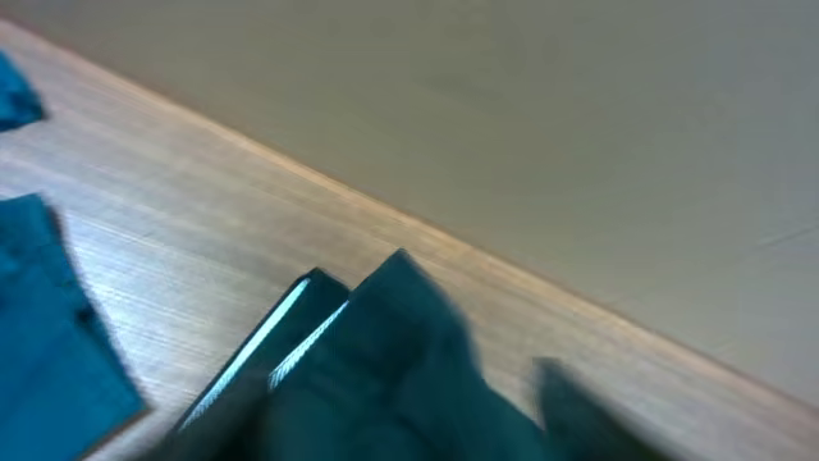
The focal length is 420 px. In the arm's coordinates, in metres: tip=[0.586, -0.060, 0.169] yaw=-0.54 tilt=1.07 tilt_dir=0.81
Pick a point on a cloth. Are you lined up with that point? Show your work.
Cloth: pixel (69, 397)
Where the gripper would land if lowered straight down: (286, 448)
Gap right in the picture ≈ -0.108 m
Gap up in the picture ≈ 0.015 m
Picture right, in the arm's axes = (cos(yaw), sin(yaw)) = (cos(-0.54), sin(-0.54)) = (0.858, -0.514)
Picture up, in the arm's axes = (-sin(yaw), cos(yaw)) = (0.514, 0.858)
Move = gap right · picture right + gap up · picture up = -0.108 · (0.858, -0.514) + 0.015 · (0.514, 0.858) = (-0.085, 0.068) m
Target = tip + move = (0.586, -0.060) + (-0.085, 0.068) = (0.501, 0.008) m
Length of the move = √((-0.085)² + 0.068²) = 0.109 m
Lined up (within 0.02 m)? 0.109 ≥ 0.02, so no
